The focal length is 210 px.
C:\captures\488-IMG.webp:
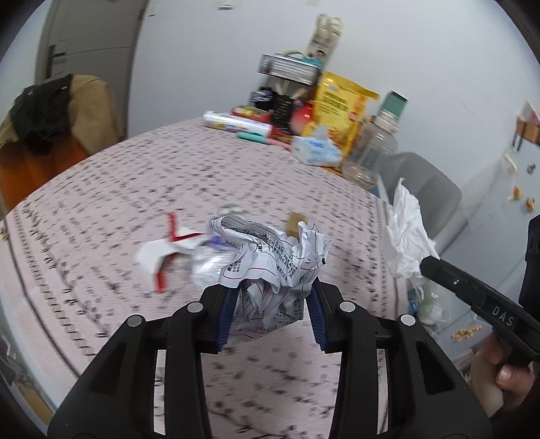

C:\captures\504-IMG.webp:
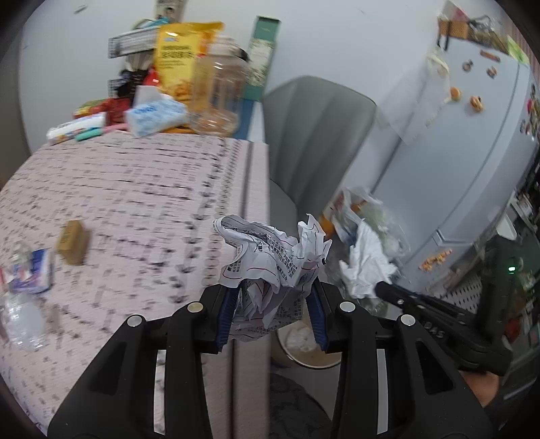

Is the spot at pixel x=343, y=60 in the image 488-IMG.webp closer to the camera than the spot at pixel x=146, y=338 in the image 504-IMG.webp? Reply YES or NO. NO
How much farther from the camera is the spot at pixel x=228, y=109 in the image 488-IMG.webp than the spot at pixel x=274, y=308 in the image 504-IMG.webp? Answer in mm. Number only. 975
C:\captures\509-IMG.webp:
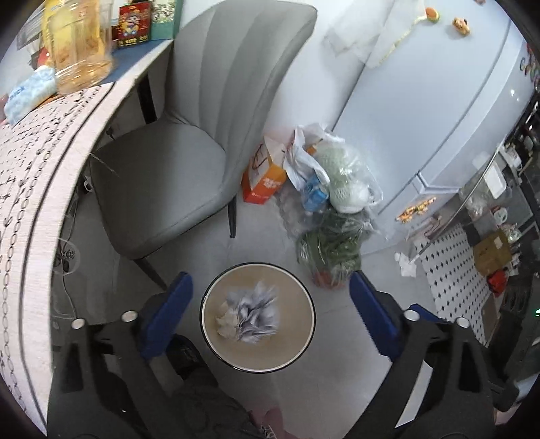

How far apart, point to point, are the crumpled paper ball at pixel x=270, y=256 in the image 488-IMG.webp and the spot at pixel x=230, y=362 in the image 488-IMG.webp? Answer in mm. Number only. 144
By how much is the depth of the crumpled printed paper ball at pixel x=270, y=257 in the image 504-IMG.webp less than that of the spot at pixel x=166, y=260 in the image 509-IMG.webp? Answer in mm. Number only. 702
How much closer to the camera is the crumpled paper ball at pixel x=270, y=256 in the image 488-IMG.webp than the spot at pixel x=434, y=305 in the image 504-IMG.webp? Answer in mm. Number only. 69
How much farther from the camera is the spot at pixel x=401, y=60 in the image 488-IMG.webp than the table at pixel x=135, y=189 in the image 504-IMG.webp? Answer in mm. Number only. 341
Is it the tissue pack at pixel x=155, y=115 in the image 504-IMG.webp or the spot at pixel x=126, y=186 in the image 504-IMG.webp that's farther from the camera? tissue pack at pixel x=155, y=115 in the image 504-IMG.webp
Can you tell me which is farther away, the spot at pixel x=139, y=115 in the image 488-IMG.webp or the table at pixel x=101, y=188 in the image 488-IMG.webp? spot at pixel x=139, y=115 in the image 488-IMG.webp
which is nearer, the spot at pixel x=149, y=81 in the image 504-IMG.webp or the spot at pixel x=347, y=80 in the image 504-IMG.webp spot at pixel x=149, y=81 in the image 504-IMG.webp
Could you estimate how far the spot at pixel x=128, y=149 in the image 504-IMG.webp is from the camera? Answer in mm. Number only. 337
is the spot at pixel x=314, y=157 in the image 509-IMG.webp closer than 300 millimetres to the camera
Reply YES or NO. NO
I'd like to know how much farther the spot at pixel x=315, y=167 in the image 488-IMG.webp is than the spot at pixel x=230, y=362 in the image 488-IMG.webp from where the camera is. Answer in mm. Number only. 402
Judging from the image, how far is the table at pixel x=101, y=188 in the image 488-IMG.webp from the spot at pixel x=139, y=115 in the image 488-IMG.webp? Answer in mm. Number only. 1535
